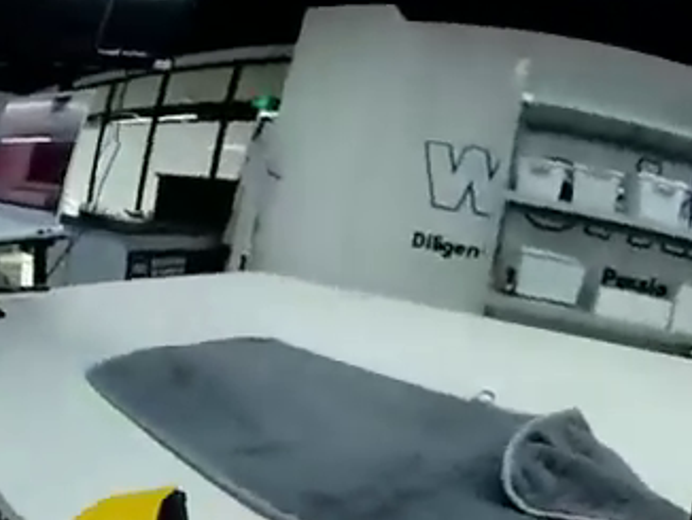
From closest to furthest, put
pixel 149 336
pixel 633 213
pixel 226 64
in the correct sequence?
pixel 149 336
pixel 633 213
pixel 226 64

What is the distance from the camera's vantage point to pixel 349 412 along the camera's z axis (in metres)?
0.459

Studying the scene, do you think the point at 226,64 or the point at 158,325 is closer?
the point at 158,325

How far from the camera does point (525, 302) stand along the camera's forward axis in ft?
7.644

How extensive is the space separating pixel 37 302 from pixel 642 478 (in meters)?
0.932

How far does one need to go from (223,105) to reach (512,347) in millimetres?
4305

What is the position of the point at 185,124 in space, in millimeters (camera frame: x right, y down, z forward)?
(-1813, -1506, 4635)

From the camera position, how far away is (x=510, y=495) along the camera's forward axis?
29.7 cm

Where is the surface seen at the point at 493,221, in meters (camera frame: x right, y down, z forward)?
(0.962, -0.260, 2.846)

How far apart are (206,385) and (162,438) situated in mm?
134

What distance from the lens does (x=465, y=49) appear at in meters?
2.917

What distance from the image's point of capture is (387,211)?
3.094 m

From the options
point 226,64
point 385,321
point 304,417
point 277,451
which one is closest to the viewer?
point 277,451

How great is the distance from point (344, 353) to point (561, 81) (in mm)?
2829

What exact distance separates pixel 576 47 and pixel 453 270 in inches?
73.11

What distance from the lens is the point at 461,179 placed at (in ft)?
9.587

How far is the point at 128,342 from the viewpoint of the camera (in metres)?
0.580

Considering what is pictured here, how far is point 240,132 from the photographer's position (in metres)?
4.339

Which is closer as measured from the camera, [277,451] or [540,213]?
[277,451]

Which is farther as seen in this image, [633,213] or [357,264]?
[357,264]

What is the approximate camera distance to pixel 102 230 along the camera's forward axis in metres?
2.369

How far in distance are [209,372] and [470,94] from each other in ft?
9.517

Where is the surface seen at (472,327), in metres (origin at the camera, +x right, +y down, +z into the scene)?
(0.305, 0.165, 1.053)
